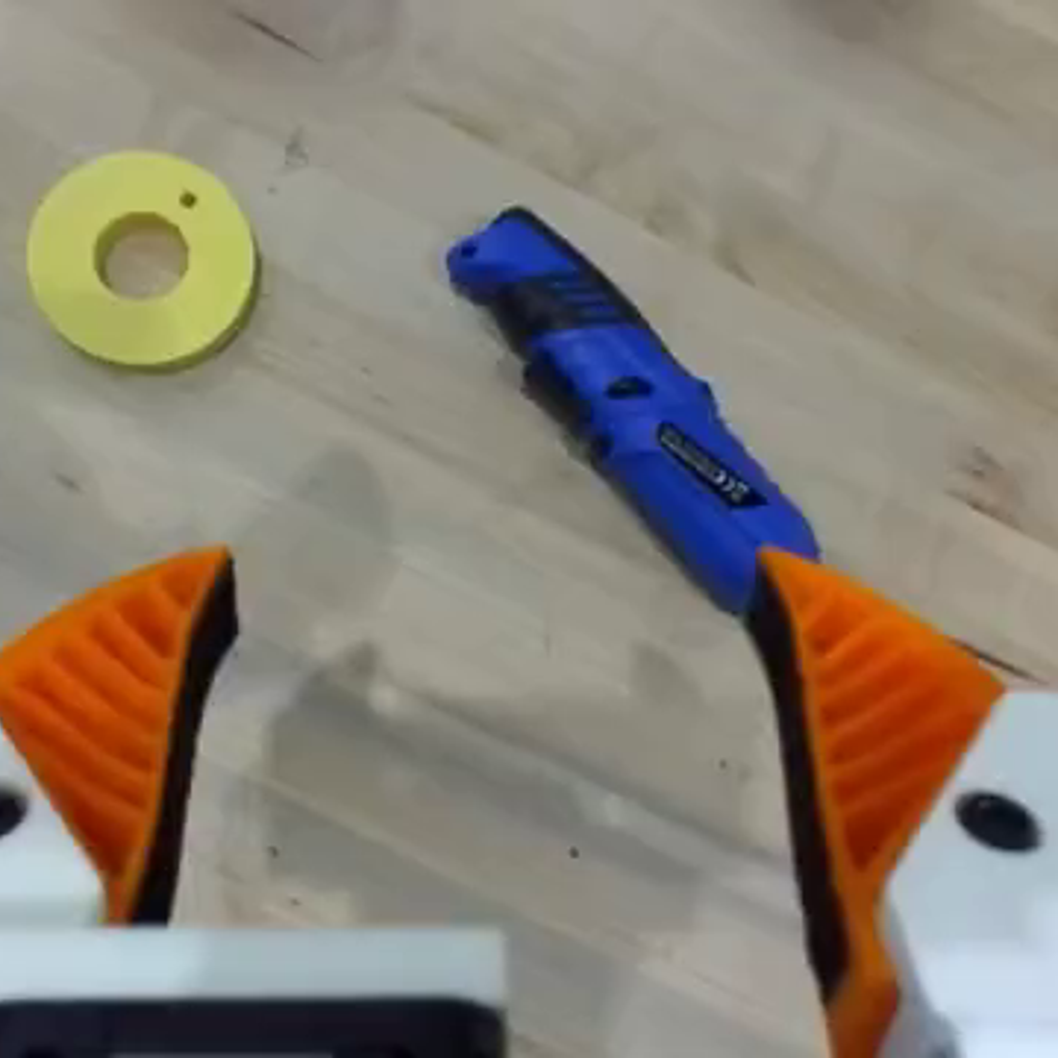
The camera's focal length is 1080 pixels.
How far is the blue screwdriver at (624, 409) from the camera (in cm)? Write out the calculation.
Actual size ≈ 5.0 cm
Edges: (583, 446), (678, 363)
Apparent size = √((678 − 583)² + (446 − 363)²) = 126 px
Distance = focal length × actual size / apparent size = 1080 × 5.0 / 126 = 42.9 cm
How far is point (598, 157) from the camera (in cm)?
47.9
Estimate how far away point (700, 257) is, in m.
0.48
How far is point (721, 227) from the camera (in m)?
0.48
